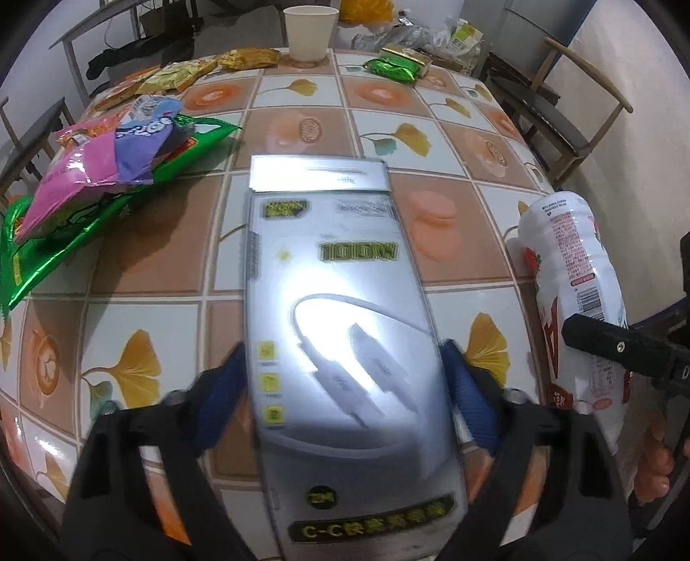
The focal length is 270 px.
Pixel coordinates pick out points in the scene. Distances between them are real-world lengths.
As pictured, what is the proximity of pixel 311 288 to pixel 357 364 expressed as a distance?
0.119 ft

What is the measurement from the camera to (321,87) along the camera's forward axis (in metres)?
0.249

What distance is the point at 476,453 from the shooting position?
0.359 ft

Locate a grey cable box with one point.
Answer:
(337, 268)

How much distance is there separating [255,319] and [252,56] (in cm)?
37.0

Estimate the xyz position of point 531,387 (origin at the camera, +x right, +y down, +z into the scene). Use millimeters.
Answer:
(119, 73, 129)

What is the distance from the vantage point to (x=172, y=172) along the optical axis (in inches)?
5.41

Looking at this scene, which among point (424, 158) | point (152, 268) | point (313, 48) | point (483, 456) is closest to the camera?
point (483, 456)

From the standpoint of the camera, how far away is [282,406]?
8.7 cm

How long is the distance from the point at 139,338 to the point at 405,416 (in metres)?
0.142

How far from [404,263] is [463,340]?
6.2 cm

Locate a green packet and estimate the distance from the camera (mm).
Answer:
(392,67), 276 mm

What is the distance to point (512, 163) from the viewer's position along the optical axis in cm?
23.6

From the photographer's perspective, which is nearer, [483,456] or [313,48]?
[483,456]

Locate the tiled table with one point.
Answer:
[142, 241]

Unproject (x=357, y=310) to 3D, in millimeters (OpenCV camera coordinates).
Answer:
(4, 14, 106)

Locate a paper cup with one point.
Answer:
(308, 30)

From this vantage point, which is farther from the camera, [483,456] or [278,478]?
[483,456]

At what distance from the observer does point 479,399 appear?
73 mm

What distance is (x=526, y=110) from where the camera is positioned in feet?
1.912

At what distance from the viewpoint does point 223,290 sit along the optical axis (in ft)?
0.437
